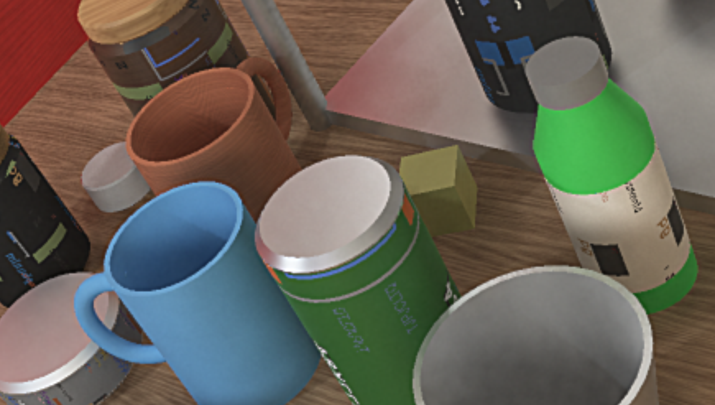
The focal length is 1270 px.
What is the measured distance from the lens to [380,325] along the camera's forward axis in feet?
1.71

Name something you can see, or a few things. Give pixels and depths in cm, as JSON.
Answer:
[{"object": "cylinder", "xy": [114, 180], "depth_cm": 78.4}, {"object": "mug", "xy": [207, 313], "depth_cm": 57.8}, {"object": "can", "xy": [360, 282], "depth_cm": 50.6}]

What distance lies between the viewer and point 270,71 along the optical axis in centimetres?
73.3

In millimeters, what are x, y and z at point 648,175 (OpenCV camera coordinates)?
(119, -11, 536)

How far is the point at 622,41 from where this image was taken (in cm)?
70.4

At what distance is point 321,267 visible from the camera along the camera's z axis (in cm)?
50.0

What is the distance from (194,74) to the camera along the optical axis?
0.71 meters

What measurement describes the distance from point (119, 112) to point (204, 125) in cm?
17.6

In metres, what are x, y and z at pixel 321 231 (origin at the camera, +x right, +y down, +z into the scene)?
(-0.015, 0.011, 0.510)

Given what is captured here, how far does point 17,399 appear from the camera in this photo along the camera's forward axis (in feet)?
2.17

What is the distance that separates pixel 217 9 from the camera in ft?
2.44

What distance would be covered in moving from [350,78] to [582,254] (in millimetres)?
254

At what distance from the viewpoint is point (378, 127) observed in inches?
29.23
